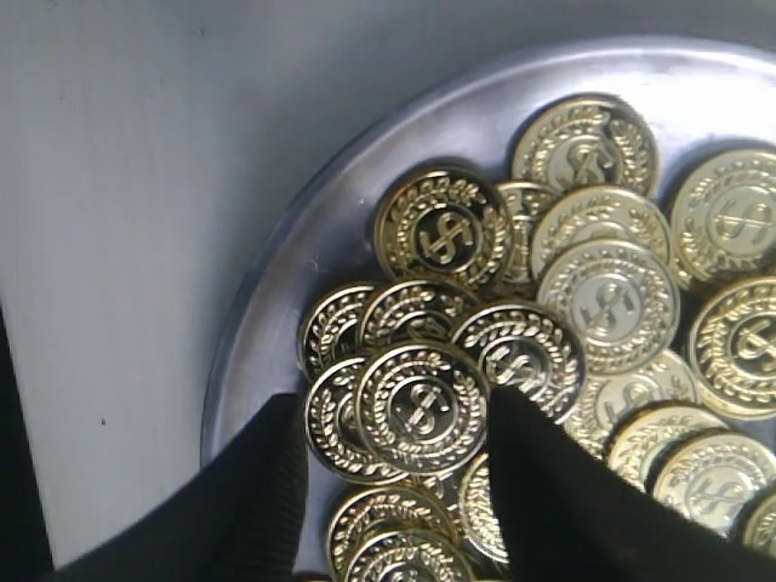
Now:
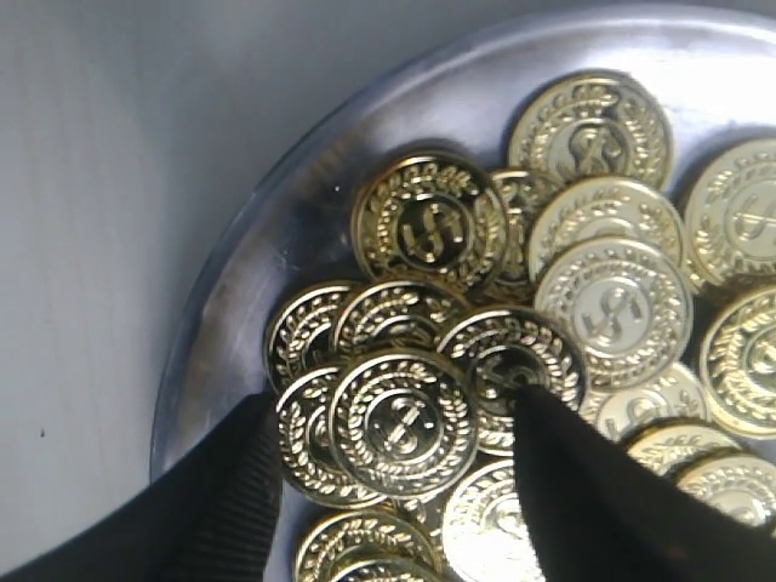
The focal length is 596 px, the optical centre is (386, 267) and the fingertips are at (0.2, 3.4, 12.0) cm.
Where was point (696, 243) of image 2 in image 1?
[682, 242]
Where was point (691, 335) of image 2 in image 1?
[679, 325]
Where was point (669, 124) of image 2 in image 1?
[654, 138]
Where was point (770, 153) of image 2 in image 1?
[746, 161]
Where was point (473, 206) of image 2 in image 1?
[481, 214]
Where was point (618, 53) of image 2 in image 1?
[608, 78]
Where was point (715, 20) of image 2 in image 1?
[692, 48]
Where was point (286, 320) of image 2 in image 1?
[318, 317]
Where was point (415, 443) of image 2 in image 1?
[433, 425]
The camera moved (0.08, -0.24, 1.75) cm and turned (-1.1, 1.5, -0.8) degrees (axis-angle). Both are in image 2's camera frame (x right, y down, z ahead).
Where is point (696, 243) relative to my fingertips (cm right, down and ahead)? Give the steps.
Same point in image 1: (682, 242)
Lens distortion: small
Corrected for the turn = (682, 242) rotated by (1.1, -1.5, 0.8) degrees = (663, 235)
Shift in x = 663 - 696 = -33 px
Pixels from centre = 663 - 386 = 277 px
Depth = (focal length * move right - pixels from centre * move ahead) / shift = (596 * 0.08 - 277 * 1.75) / (-33) = (47.68 - 484.75) / (-33) = -437.07 / (-33) = 13.2 cm
Right of the camera = (x - centre x) * depth / focal length = (696 - 386) * 13.2 / 596 = 6.9 cm
Down from the camera = (y - centre y) * depth / focal length = (243 - 267) * 13.2 / 596 = -0.5 cm
From the fingertips = (right, down, depth) - fingertips = (6.9, -0.5, 13.2) - (0.2, 3.4, 12.0) = (6.7, -3.9, 1.2) cm
Is that point where the fingertips would close? no
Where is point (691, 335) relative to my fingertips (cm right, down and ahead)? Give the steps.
Same point in image 1: (679, 325)
Lens distortion: small
Corrected for the turn = (679, 325) rotated by (1.1, -1.5, 0.8) degrees = (659, 317)
Shift in x = 659 - 691 = -32 px
Pixels from centre = 659 - 386 = 273 px
Depth = (focal length * move right - pixels from centre * move ahead) / shift = (596 * 0.08 - 273 * 1.75) / (-32) = (47.68 - 477.75) / (-32) = -430.07 / (-32) = 13.4 cm
Right of the camera = (x - centre x) * depth / focal length = (691 - 386) * 13.4 / 596 = 6.9 cm
Down from the camera = (y - centre y) * depth / focal length = (335 - 267) * 13.4 / 596 = 1.5 cm
From the fingertips = (right, down, depth) - fingertips = (6.9, 1.5, 13.4) - (0.2, 3.4, 12.0) = (6.7, -1.9, 1.4) cm
Is that point where the fingertips would close? no
